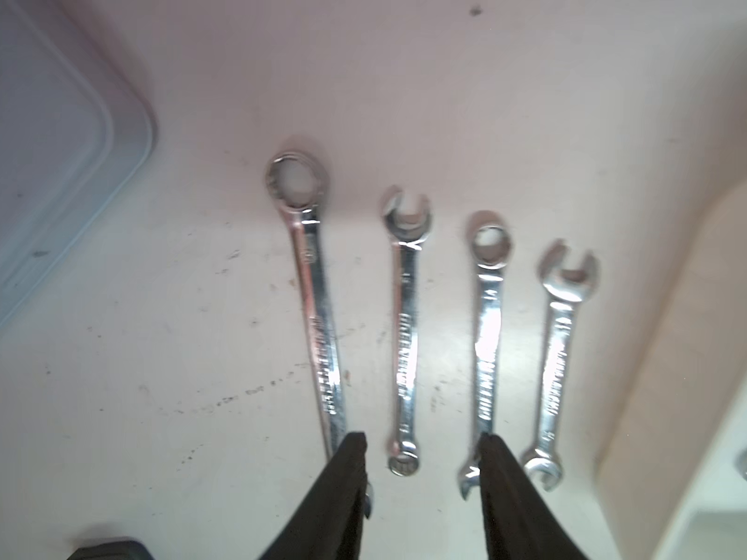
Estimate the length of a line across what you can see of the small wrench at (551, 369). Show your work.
Actual span ~ 13.0 cm
Edge pixels: (533, 474), (569, 270)
Apparent span = sqrt((569 - 533)**2 + (474 - 270)**2) = 207 px
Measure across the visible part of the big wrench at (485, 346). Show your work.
Actual span ~ 16.4 cm
Edge pixels: (478, 486), (492, 222)
Apparent span = sqrt((492 - 478)**2 + (486 - 222)**2) = 264 px
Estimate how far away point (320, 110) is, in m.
0.157
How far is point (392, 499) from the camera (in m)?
0.217
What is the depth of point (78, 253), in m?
0.179
